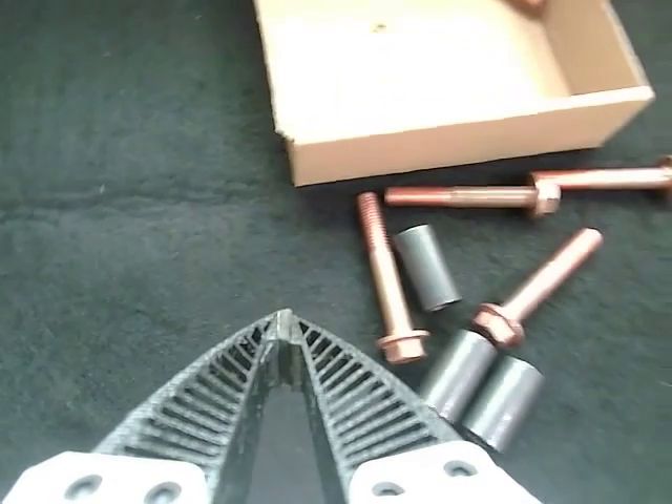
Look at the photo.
[request] Is it the upright-lying bolt at pixel (383, 277) or the spot at pixel (189, 35) that's closer to the camera?
[reply] the upright-lying bolt at pixel (383, 277)
[request] Of the single sleeve at pixel (425, 268) and the spot at pixel (531, 79), which lies nearer to the camera?
[reply] the single sleeve at pixel (425, 268)
[request] Which sits closer to the camera, the spot at pixel (323, 45) or the box wall at pixel (452, 138), in this frame?
[reply] the box wall at pixel (452, 138)
[request] What is the depth value of the spot at pixel (561, 358)? (in m)
[reply] around 0.202 m
[request] Report the depth value at the spot at pixel (256, 148). (in m)
[reply] around 0.222 m
